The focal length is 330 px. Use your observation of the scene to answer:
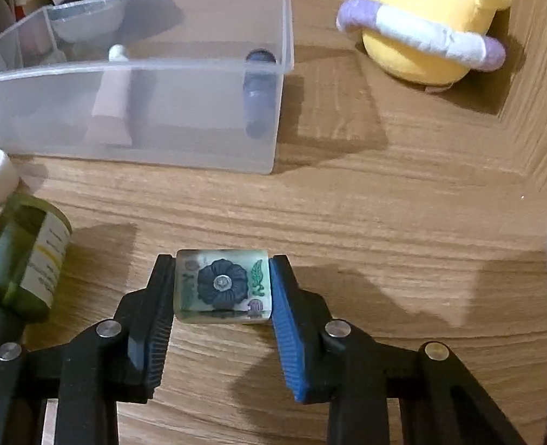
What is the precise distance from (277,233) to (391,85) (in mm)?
201

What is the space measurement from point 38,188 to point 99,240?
0.074m

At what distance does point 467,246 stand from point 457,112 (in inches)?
5.97

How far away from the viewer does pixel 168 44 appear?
10.91 inches

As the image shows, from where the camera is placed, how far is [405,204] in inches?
7.57

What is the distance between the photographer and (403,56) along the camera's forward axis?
0.236 m

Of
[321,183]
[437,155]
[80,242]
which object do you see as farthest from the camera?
[437,155]

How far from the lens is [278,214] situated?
0.184 m

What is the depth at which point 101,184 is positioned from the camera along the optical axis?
189 millimetres

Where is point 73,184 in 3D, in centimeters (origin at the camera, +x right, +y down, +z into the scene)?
(-12.9, -2.2, 18.8)

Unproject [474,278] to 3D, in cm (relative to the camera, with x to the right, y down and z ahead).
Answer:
(11.4, 3.4, 16.1)

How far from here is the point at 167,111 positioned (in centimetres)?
16.5

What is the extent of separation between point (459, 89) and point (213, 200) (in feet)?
0.924

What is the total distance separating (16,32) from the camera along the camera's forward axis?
204 mm

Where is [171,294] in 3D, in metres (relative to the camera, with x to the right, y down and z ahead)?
(-0.031, 0.023, 0.099)

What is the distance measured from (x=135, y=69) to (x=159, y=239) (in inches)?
3.50

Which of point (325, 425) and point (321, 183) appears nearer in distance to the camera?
point (325, 425)

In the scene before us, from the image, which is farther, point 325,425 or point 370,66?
point 370,66

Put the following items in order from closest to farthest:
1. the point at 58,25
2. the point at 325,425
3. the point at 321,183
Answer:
the point at 325,425, the point at 321,183, the point at 58,25

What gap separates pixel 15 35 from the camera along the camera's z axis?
0.667ft

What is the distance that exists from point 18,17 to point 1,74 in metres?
0.232

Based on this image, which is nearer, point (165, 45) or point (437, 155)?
point (437, 155)

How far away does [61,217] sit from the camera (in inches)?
5.52
